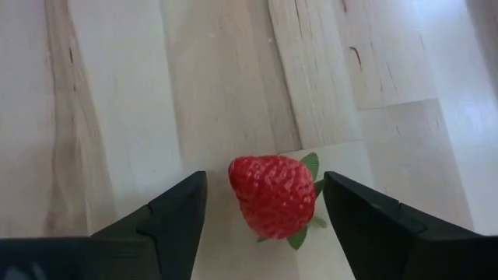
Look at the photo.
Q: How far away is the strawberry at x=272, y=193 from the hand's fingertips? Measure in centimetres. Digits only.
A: 1.7
